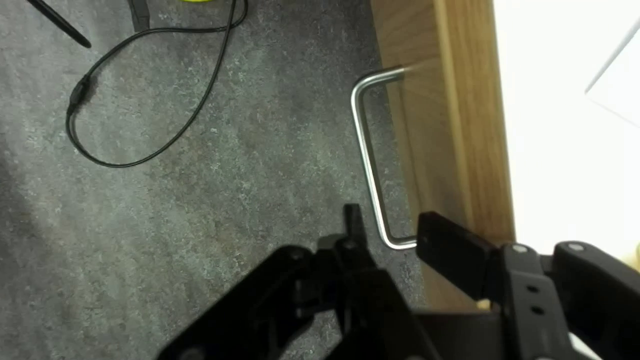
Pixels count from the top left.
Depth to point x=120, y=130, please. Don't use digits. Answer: one hundred four centimetres
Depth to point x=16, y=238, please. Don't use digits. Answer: one hundred nineteen centimetres
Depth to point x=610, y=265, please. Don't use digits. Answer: eleven centimetres
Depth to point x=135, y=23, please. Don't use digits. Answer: ninety-three centimetres
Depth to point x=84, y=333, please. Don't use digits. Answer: one hundred thirty-one centimetres
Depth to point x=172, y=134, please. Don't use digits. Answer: one hundred four centimetres
